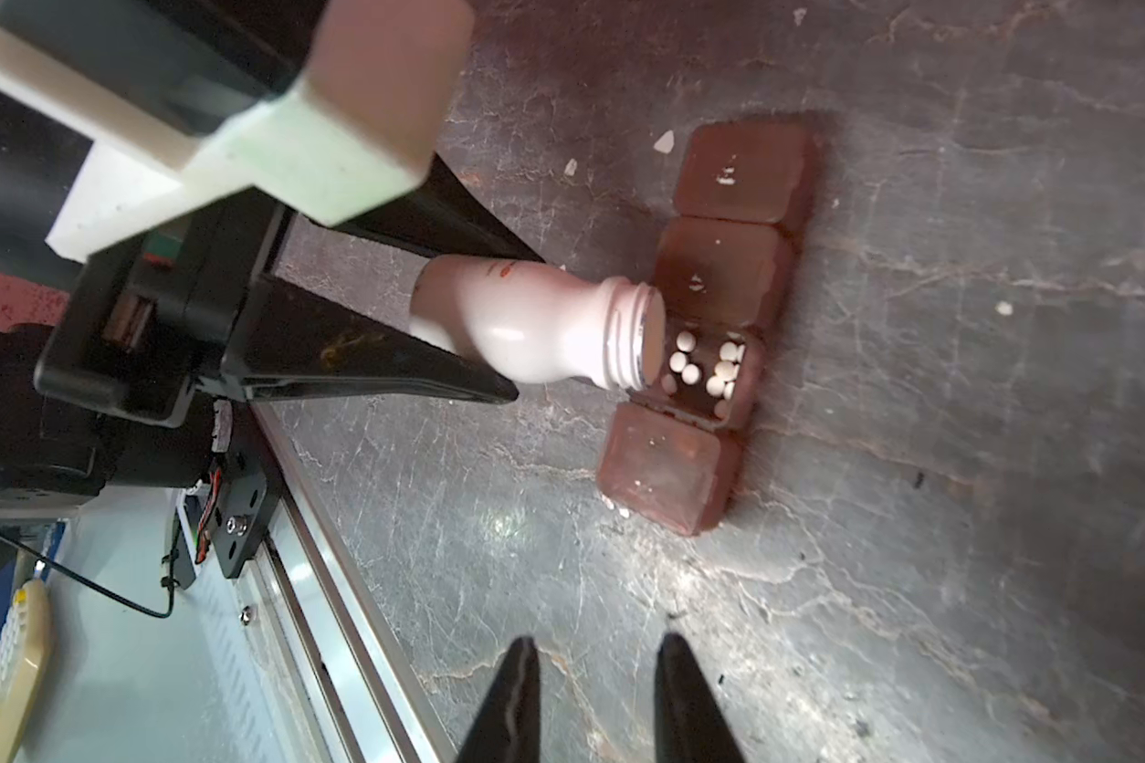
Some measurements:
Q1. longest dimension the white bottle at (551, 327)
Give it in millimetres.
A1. 73 mm end to end.

